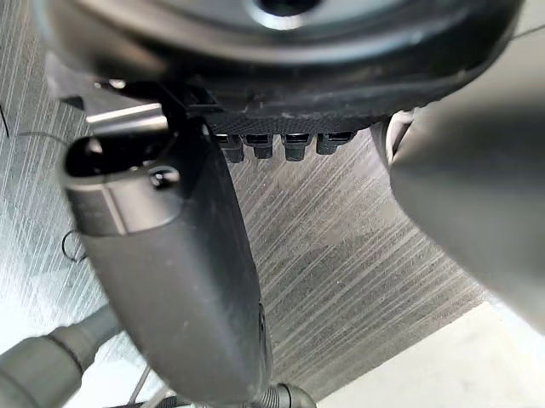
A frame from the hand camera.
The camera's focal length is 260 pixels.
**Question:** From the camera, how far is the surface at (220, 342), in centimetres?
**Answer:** Approximately 6.6 centimetres

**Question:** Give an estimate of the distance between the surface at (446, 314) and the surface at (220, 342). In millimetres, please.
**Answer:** Approximately 781 millimetres

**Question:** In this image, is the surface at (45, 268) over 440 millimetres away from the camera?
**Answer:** Yes

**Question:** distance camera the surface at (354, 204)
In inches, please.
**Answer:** Approximately 24.9 inches

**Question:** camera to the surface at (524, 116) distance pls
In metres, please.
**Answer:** Approximately 0.125 metres

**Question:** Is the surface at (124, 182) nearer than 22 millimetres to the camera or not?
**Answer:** No

